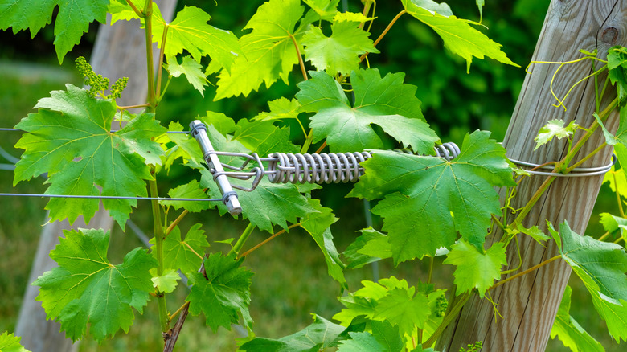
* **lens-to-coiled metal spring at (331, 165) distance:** 82.4 centimeters
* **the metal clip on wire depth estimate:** 79.6 centimeters
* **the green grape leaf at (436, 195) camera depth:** 83.3 centimeters
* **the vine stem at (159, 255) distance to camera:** 90.3 centimeters
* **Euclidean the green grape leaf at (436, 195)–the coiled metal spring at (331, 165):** 9.7 centimeters
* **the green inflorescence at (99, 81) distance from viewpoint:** 81.8 centimeters
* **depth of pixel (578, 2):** 93.2 centimeters
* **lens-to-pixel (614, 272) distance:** 89.3 centimeters
